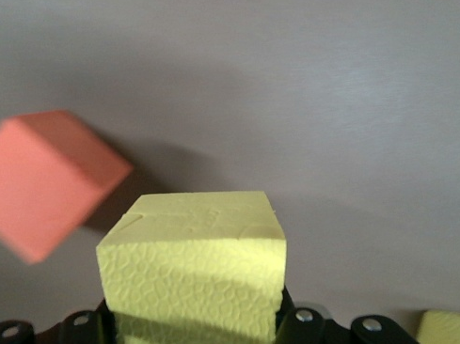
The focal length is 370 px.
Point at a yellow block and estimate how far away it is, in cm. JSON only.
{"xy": [191, 262], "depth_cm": 11.8}
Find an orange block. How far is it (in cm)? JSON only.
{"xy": [42, 171], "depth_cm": 19.4}
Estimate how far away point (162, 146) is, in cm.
24.8
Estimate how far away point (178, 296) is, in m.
0.121
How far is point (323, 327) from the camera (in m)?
0.108
